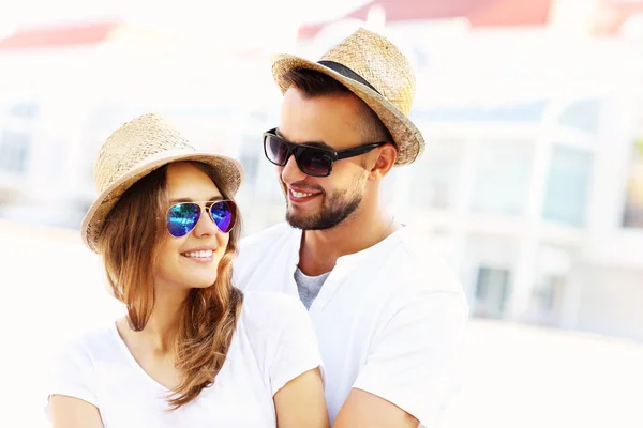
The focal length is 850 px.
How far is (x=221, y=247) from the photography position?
2.19 m

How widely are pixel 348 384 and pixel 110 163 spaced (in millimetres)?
880

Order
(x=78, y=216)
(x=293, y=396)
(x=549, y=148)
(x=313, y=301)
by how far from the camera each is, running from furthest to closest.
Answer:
(x=78, y=216), (x=549, y=148), (x=313, y=301), (x=293, y=396)

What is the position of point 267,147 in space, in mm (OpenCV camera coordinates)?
(-177, -219, 2793)

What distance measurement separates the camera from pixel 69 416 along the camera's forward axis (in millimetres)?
2012

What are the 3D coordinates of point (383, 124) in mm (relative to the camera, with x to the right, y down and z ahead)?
(197, -286, 2727)

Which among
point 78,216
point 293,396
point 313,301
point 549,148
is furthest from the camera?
point 78,216

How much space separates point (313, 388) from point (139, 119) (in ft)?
2.81

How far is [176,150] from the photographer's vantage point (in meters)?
2.13

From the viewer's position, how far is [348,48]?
2703 mm

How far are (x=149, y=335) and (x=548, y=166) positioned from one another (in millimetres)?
23384

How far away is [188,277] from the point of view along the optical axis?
2.10m

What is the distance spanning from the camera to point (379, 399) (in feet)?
7.16

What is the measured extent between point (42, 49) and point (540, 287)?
23.5m

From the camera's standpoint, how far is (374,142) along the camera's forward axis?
271 cm

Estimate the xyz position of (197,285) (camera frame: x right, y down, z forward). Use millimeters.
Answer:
(-306, 176, 2109)

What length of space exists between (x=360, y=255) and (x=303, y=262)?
25 cm

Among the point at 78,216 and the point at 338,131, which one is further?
the point at 78,216

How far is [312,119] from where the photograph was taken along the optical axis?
262cm

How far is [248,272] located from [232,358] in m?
0.72

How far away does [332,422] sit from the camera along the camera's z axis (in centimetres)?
234

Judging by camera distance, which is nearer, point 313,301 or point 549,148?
point 313,301

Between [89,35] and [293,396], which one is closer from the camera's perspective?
[293,396]
